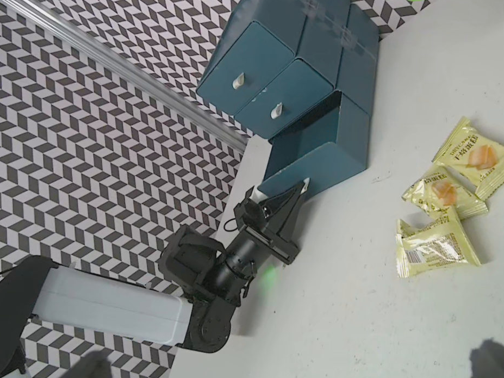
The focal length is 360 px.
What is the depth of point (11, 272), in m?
0.408
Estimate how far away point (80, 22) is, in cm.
85.2
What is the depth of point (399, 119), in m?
0.489
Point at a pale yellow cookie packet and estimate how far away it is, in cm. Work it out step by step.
Location: (435, 246)
Edges: (396, 247), (466, 236)
Span in the image = √((466 − 396)² + (247 − 236)²) = 71 px
Physical span ≈ 6.3 cm
Depth = focal length × physical span ÷ span in the image = 360 × 6.3 ÷ 71 = 31.9 cm
